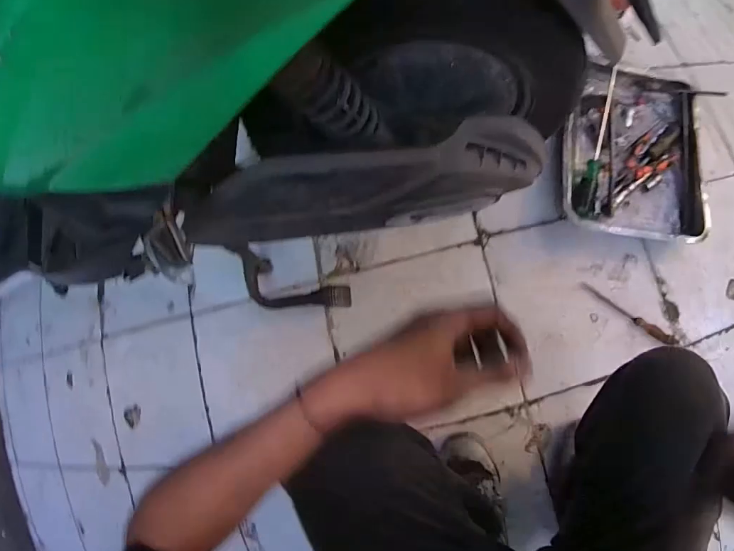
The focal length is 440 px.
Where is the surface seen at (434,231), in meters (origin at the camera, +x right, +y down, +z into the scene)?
(0.119, -0.077, 0.768)

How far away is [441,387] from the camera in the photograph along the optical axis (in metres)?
0.266

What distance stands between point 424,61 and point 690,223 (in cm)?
58.2

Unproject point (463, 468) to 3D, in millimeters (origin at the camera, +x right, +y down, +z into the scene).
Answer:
(133, 296, 610)

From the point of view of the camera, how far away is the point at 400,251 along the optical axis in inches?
30.64

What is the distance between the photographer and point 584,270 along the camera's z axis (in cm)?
69.7

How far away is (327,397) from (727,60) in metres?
1.167

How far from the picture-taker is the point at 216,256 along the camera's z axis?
868 mm

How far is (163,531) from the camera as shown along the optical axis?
0.309 meters

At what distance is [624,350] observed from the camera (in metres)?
0.655

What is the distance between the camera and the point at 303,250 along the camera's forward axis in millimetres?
821

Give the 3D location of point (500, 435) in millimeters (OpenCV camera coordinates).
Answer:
(212, 273, 676)

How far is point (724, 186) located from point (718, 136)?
12.2 centimetres

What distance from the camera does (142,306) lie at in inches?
34.62

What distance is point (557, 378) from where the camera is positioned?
2.216 ft
